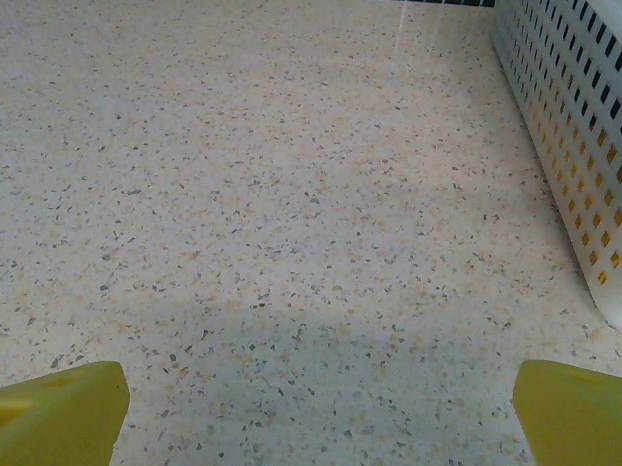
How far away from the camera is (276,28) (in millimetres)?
343

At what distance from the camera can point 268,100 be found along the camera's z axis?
0.277m

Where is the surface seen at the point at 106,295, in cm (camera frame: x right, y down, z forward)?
(-9.4, 2.9, 17.9)

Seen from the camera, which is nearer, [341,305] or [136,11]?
[341,305]

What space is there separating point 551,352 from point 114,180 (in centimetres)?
24.0

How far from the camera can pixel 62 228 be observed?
0.202 m

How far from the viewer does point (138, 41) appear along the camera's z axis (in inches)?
12.71

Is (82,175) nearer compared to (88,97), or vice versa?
(82,175)

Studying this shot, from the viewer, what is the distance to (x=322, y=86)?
289 millimetres

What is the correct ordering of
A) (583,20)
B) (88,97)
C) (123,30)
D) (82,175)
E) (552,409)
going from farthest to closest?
(123,30) → (88,97) → (82,175) → (583,20) → (552,409)

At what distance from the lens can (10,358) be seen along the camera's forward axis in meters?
0.161

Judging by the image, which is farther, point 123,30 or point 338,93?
point 123,30

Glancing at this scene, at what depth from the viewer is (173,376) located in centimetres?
15.8

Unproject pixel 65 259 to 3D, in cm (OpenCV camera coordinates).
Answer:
(-12.0, 1.3, 19.1)

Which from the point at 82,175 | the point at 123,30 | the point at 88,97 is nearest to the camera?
the point at 82,175

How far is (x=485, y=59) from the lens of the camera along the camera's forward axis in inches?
12.59

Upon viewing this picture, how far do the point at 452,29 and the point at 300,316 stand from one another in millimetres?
312

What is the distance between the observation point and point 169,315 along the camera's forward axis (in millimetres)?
174

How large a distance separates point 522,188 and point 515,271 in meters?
0.062

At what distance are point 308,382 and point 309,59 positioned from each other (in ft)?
0.824

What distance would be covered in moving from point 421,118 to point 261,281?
164 mm

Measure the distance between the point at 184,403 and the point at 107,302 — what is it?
2.41 inches

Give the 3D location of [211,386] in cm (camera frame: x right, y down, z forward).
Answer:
(-4.0, 6.2, 15.6)
